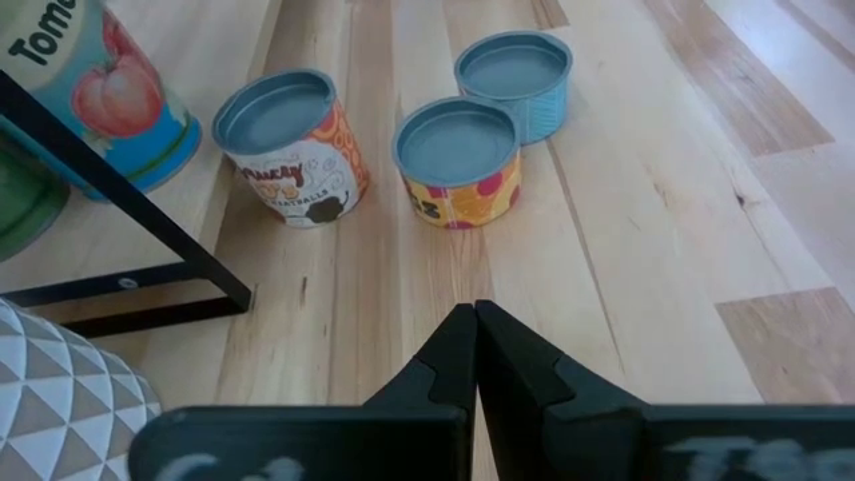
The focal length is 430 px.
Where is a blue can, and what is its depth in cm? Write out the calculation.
Pixel: (512, 68)
Edges: (480, 40), (565, 112)
Size in pixels = √((565 - 480)² + (112 - 40)²) = 111 px
True size ≈ 6.7 cm
Distance = focal length × true size / size in pixels = 430 × 6.7 / 111 = 26.0 cm
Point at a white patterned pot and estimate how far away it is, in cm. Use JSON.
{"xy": [78, 402], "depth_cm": 14.6}
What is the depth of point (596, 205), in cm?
21.7
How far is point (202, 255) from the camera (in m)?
0.186
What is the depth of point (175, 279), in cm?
18.9
